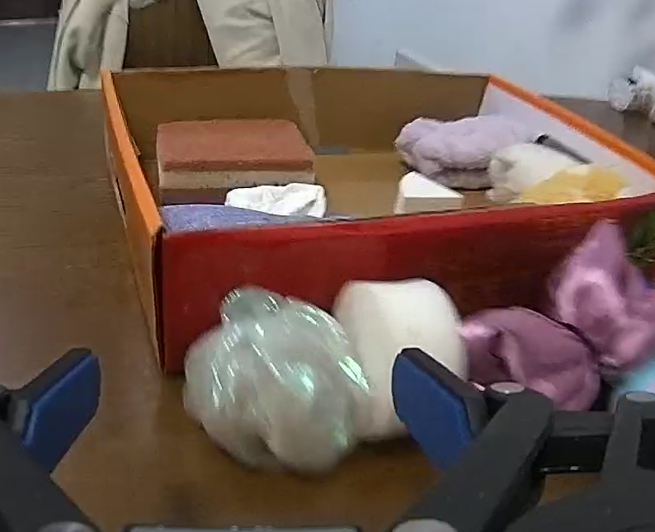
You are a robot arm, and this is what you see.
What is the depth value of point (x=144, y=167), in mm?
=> 414mm.
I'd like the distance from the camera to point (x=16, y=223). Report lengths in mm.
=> 335mm.
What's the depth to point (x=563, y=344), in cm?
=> 23.3cm.
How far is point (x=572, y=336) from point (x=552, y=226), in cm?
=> 7.6cm.
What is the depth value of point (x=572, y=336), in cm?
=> 23.9cm.
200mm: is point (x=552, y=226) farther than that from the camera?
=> Yes.
